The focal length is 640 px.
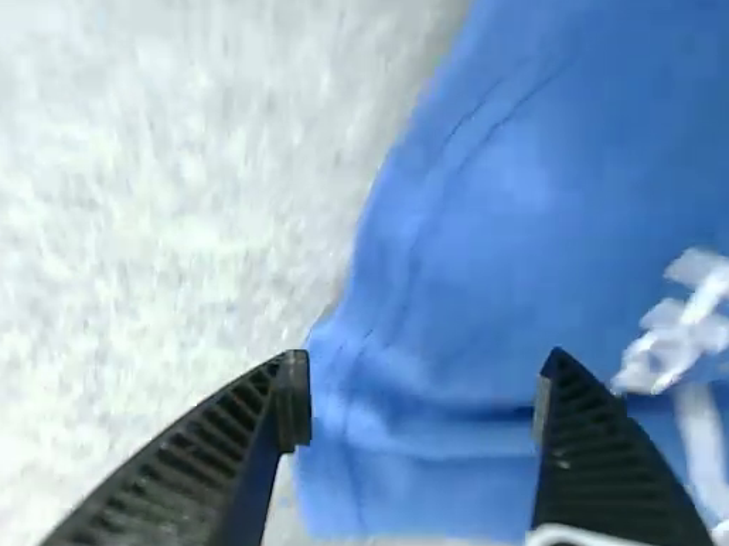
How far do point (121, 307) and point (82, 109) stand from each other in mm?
62

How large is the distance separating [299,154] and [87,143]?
0.052m

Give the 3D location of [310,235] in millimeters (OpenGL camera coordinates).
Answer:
(-14, 10, -169)

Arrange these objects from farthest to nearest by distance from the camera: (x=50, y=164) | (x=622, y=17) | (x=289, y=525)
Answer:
(x=289, y=525) > (x=50, y=164) > (x=622, y=17)

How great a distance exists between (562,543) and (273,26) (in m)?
0.111

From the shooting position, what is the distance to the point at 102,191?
16.2 cm

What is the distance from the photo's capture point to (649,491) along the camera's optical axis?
0.293 feet

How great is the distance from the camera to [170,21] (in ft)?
0.444

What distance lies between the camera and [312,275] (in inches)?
6.93

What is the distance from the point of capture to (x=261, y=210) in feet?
0.539

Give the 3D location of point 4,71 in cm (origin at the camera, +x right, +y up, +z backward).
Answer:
(-8.2, 4.6, -14.3)

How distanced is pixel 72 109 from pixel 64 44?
0.016 meters

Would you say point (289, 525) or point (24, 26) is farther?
point (289, 525)

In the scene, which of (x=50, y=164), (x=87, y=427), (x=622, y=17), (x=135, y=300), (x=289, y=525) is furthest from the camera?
(x=289, y=525)

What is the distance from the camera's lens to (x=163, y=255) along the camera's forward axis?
17.4 cm

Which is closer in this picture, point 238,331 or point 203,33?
point 203,33

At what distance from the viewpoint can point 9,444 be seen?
22.6 cm

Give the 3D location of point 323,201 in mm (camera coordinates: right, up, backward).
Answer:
(-10, 18, -162)

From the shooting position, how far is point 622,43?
4.95 inches

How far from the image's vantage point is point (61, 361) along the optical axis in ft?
0.658

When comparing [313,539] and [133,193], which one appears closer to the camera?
[133,193]

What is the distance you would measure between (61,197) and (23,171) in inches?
0.42

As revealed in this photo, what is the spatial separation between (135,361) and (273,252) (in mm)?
63
